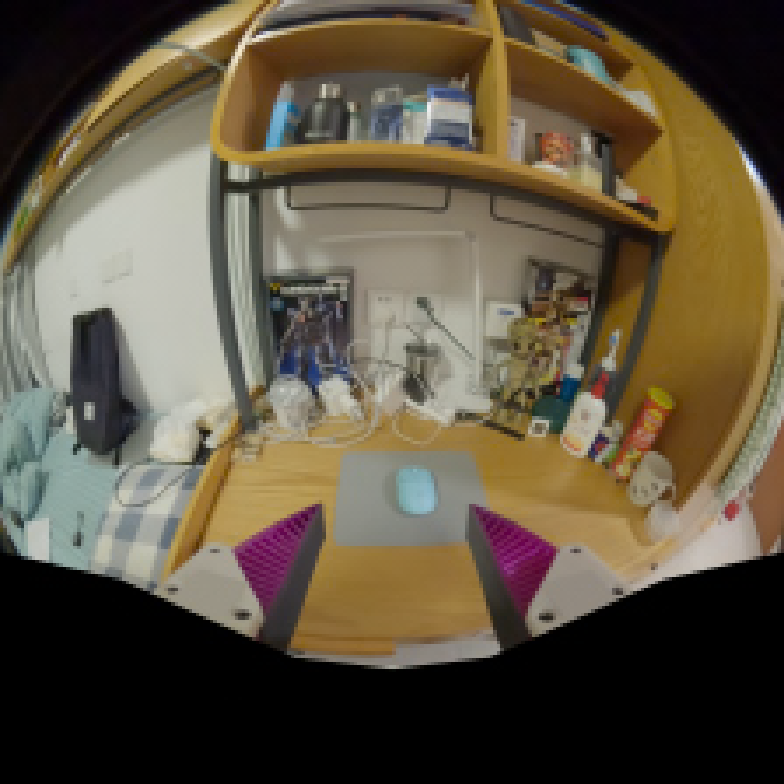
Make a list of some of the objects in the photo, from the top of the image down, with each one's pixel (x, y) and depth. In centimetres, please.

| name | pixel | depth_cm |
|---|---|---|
| black robot model box | [309, 313] | 64.3 |
| gold robot figure | [526, 362] | 67.9 |
| white spray bottle | [589, 411] | 54.1 |
| white power strip | [432, 411] | 68.2 |
| red chip canister | [635, 446] | 48.7 |
| light blue computer mouse | [414, 488] | 49.2 |
| gray mouse pad | [365, 512] | 48.5 |

